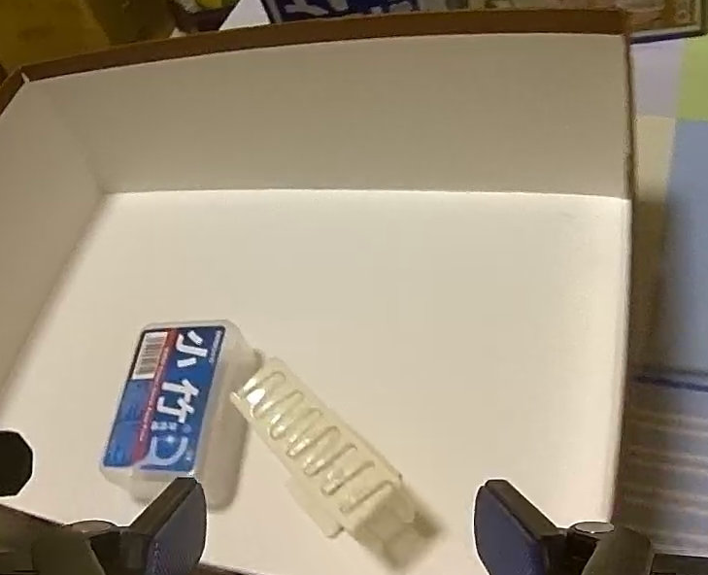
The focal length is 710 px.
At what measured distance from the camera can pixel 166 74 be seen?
1.225ft

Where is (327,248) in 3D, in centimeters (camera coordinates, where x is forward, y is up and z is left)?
(39.9, 2.2, 1.4)

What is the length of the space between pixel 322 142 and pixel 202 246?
0.320ft

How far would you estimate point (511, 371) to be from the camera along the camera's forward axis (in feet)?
1.07

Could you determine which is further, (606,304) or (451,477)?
(606,304)

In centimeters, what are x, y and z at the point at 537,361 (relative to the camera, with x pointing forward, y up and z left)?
(32.5, -3.4, -8.4)

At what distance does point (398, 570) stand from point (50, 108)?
0.34m

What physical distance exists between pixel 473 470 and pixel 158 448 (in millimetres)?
139

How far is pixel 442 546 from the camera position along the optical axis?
0.937ft

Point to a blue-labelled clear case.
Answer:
(168,410)

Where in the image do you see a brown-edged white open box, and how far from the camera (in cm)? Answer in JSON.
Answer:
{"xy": [343, 106], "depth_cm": 36.6}

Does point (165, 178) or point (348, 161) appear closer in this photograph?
point (348, 161)

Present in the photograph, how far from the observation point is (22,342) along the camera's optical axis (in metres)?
0.41

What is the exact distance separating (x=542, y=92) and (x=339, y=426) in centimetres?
17.9

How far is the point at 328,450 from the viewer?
276 millimetres

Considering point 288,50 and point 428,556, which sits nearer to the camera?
point 428,556

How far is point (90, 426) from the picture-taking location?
0.37 metres

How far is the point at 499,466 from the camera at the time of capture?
0.30 meters

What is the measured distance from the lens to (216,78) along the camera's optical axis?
37.0 centimetres
